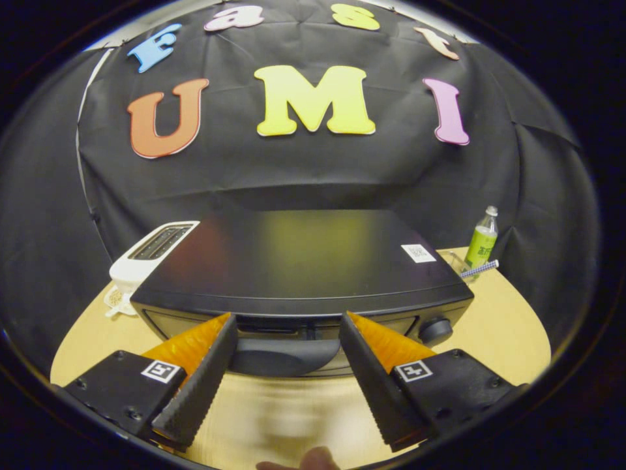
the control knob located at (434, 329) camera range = 15 centimetres
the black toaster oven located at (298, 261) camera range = 20 centimetres
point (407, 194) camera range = 64 centimetres
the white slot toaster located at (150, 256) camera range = 25 centimetres
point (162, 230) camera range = 35 centimetres
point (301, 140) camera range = 55 centimetres
